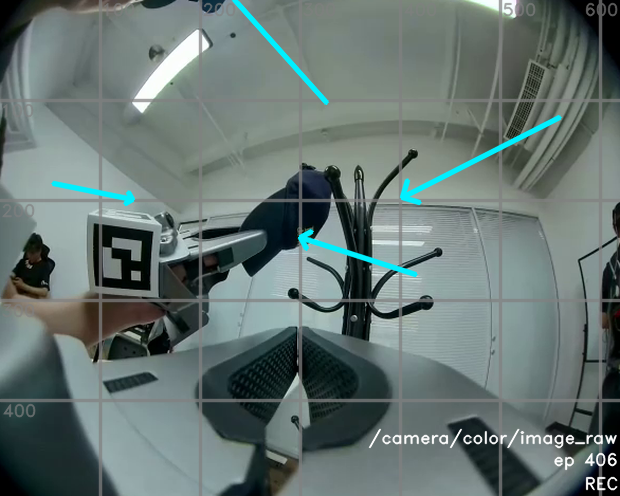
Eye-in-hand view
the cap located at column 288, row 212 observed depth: 0.2 meters
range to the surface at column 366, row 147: 1.7 meters
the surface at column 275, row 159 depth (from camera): 2.0 meters
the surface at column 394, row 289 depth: 1.1 meters
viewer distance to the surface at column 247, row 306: 1.4 meters
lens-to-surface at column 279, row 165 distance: 1.9 meters
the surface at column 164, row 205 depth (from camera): 2.0 meters
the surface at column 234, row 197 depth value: 1.9 meters
